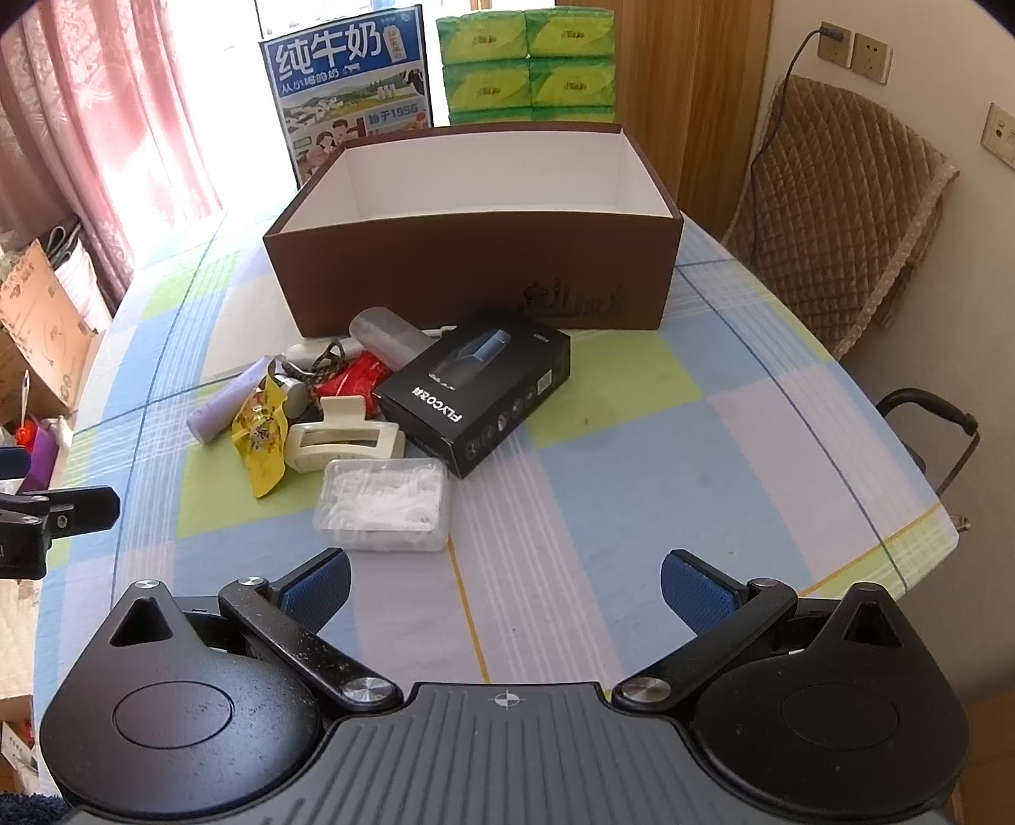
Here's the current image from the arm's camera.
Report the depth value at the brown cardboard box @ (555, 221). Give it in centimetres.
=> The depth is 32.9 cm.
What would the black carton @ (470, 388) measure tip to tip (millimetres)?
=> Somewhere around 131 mm.
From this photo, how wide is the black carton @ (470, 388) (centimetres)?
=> 8.9 cm, roughly.
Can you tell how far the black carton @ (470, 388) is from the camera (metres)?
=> It's roughly 0.322 m from the lens.
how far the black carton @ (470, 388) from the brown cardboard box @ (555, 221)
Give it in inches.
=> 5.6 in
